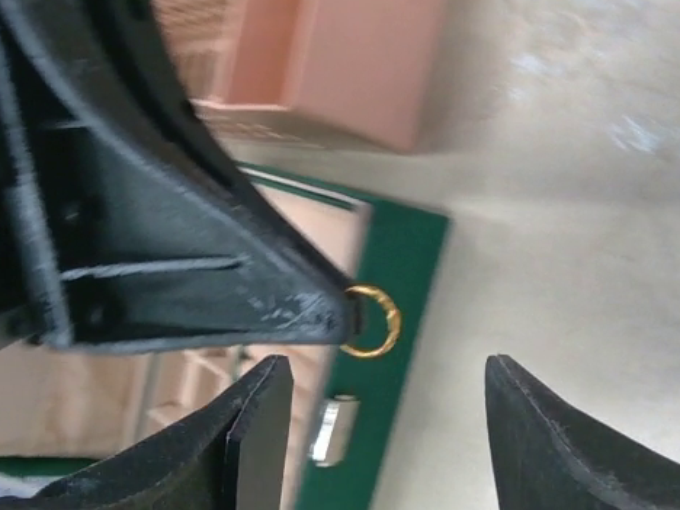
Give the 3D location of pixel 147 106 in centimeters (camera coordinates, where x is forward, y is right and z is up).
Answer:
(18.2, -5.2, 4.0)

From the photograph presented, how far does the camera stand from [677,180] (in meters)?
0.25

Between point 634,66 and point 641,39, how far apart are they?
0.01 metres

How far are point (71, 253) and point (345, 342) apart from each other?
78 millimetres

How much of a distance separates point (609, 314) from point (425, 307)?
101 mm

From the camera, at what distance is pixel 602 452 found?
82mm

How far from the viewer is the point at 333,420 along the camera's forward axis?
0.30 m

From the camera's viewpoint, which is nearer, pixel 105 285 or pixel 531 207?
pixel 105 285

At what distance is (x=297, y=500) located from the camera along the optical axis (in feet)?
1.02

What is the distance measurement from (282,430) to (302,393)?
0.19 m

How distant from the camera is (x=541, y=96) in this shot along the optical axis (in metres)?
0.30

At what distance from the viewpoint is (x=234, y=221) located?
168 mm

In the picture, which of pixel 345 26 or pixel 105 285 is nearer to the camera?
pixel 105 285

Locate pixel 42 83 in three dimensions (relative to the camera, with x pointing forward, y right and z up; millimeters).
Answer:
(168, -74, 43)

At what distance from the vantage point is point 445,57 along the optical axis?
35.0cm

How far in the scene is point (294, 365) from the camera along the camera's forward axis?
12.80 inches

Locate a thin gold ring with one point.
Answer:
[371,321]
